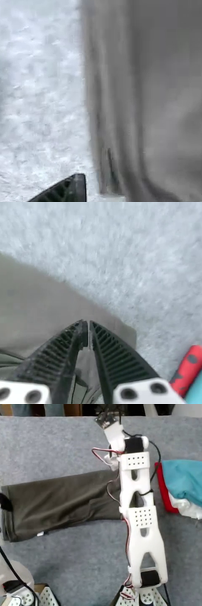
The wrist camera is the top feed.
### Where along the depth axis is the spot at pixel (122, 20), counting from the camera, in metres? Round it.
0.17 metres

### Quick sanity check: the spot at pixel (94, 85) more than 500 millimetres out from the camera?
No

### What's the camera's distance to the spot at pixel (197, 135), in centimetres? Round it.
20 centimetres

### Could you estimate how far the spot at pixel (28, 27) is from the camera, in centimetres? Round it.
17 centimetres

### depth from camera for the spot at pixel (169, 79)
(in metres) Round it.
0.18 metres

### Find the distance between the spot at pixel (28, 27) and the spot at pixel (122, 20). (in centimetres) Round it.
5 centimetres

